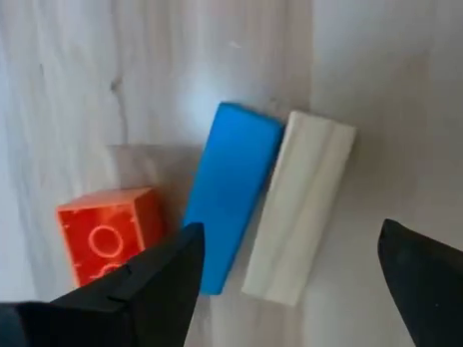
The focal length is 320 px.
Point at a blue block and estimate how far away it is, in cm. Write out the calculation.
Location: (244, 135)
Edges: (191, 190), (252, 210)
Apparent size = sqrt((252 - 191)^2 + (210 - 190)^2) = 64 px
Real size: about 2.5 cm
Distance = focal length * real size / apparent size = 320 * 2.5 / 64 = 12.5 cm
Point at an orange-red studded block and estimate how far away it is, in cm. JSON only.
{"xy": [112, 220], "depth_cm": 12.3}
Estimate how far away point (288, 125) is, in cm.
12.6
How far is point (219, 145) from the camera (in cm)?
12.1
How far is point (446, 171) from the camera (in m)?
0.132
